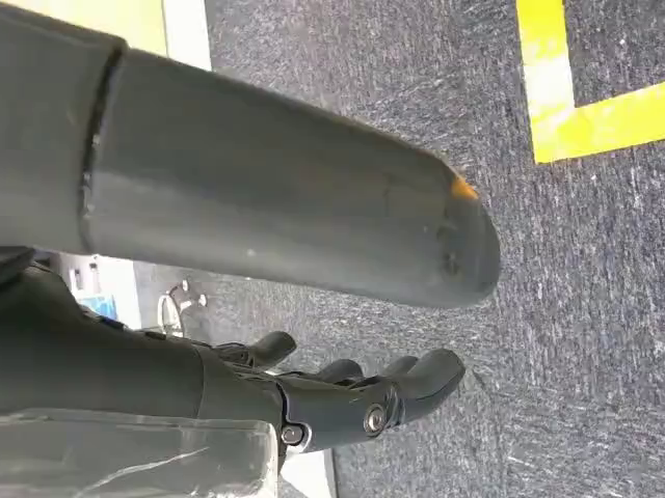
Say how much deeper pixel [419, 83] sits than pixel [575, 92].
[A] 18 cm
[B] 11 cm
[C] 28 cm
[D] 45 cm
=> A
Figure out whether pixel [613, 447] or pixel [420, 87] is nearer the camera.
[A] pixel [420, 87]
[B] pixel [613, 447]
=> B
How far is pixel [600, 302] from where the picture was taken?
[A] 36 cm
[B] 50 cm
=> B
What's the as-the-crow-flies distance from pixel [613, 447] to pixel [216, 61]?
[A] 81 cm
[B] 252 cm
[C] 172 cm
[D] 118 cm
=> D
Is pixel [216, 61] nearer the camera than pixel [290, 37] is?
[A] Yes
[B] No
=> B
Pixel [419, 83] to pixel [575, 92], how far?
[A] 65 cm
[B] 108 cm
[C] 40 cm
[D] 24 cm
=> D
